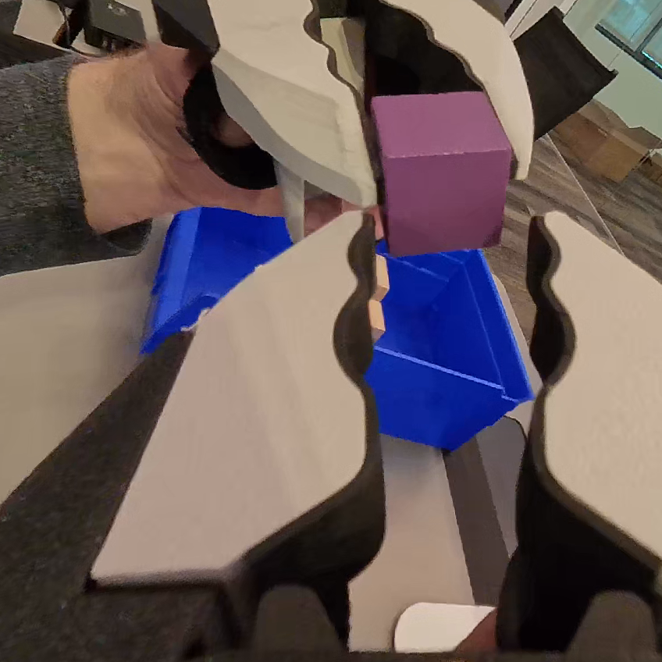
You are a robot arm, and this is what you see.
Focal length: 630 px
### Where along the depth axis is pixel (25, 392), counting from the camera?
0.436 meters.

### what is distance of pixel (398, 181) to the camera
Approximately 0.122 meters.

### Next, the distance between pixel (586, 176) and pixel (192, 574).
Best guess: 4.997 meters.

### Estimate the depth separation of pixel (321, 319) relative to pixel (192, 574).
Roughly 0.028 meters farther from the camera.

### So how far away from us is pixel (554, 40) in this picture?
I'd say 1.365 meters.

